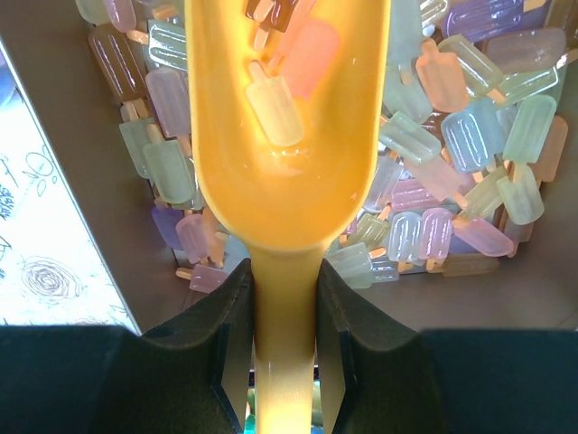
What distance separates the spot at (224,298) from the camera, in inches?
around 3.9 in
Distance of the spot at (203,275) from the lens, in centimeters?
around 18.7 cm
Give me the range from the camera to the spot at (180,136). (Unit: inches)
around 5.9 in
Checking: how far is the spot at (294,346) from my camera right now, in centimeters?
around 12.4 cm
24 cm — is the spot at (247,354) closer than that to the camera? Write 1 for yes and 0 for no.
1
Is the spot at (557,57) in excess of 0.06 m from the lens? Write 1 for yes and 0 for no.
1
